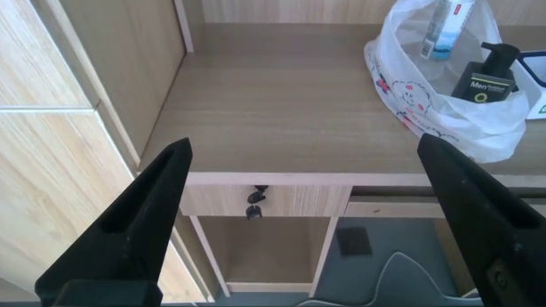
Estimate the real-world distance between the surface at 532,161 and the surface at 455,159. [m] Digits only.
0.473
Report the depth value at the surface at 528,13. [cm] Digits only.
71.1
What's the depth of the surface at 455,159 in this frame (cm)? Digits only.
10.5
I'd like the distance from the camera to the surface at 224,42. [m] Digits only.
0.651
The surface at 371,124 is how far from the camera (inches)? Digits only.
19.2
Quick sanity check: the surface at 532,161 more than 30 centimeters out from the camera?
Yes
